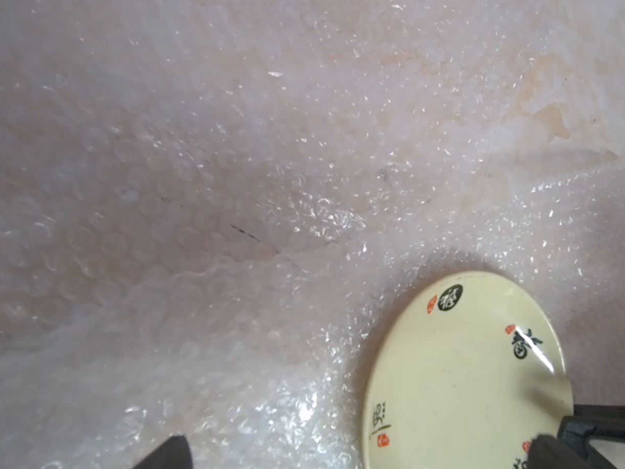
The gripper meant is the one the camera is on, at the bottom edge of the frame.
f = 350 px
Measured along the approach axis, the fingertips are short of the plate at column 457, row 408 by 83 millimetres.
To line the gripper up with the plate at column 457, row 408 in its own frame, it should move 59 millimetres right and 78 millimetres down.
